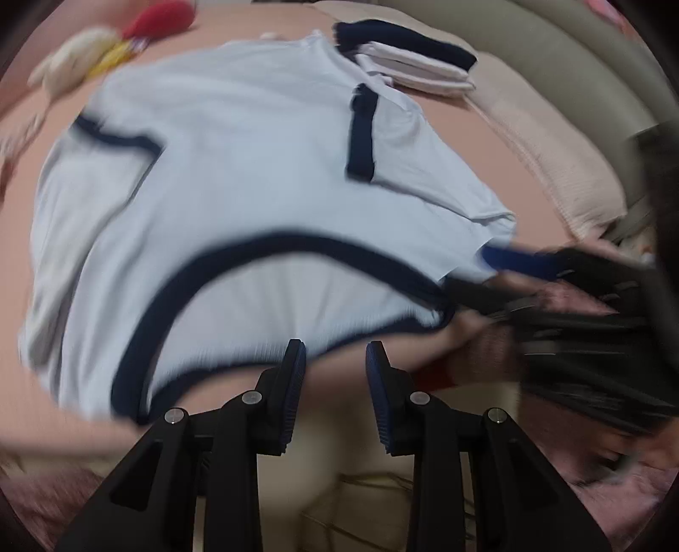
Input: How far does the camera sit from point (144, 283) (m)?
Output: Roughly 0.109 meters
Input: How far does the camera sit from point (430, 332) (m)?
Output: Roughly 0.135 meters
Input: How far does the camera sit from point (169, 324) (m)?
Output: Roughly 0.107 meters
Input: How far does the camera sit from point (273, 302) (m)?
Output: Roughly 0.126 meters
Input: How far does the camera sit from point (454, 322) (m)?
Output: Roughly 0.137 meters
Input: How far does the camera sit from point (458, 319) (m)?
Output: Roughly 0.136 meters
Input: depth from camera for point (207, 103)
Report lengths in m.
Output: Roughly 0.185 meters
